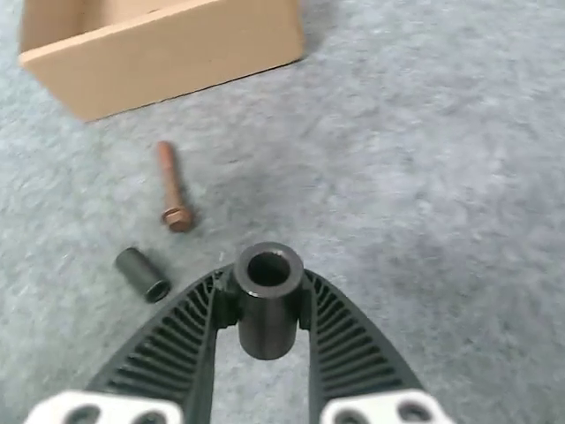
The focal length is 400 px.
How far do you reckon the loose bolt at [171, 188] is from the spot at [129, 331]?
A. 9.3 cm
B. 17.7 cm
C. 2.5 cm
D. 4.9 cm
A

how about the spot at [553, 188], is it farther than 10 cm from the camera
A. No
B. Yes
B

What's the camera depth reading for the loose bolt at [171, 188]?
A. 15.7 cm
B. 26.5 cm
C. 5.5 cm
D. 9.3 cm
B

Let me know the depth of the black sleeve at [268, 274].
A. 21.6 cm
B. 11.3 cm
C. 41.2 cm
B

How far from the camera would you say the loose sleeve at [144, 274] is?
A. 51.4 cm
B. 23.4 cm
B

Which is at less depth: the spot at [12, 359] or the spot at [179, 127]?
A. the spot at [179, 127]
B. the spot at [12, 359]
B

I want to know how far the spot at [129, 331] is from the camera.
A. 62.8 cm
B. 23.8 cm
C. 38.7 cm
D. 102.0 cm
B

